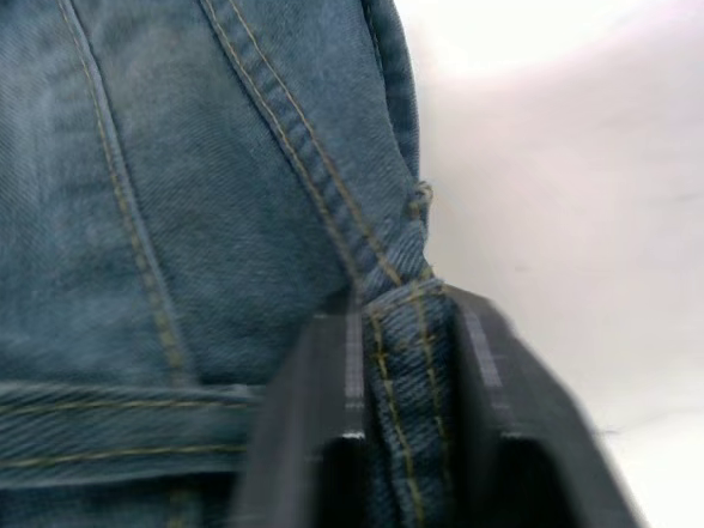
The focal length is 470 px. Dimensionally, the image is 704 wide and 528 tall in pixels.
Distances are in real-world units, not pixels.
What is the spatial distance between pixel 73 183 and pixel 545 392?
113 mm

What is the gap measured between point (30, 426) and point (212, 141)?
0.228 ft

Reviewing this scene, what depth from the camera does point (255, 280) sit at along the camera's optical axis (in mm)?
100

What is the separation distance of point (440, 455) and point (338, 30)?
9.9 cm

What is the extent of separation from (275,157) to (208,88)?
0.028 m

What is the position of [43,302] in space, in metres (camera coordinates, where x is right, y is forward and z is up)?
(-0.066, 0.101, -0.008)

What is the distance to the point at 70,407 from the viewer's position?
0.250 ft

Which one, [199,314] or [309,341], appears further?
[199,314]

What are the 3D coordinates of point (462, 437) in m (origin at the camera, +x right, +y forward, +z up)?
(0.016, 0.068, -0.025)

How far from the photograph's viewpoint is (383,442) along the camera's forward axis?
2.80 inches

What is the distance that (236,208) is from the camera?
10.6cm

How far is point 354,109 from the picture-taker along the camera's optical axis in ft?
0.339

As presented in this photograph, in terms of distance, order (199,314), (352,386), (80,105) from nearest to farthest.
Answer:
1. (352,386)
2. (199,314)
3. (80,105)

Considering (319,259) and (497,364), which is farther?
(319,259)

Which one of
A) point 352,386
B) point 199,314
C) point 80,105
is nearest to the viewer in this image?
point 352,386

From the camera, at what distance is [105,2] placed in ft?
0.452

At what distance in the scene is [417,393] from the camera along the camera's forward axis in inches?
2.90

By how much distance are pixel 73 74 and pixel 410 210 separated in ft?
0.343

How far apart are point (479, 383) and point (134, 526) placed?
0.058m

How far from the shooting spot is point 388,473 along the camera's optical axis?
0.230ft

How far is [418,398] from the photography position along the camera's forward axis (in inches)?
2.89

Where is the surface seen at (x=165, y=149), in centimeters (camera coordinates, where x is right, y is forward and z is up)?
(-4.5, 11.4, 2.8)
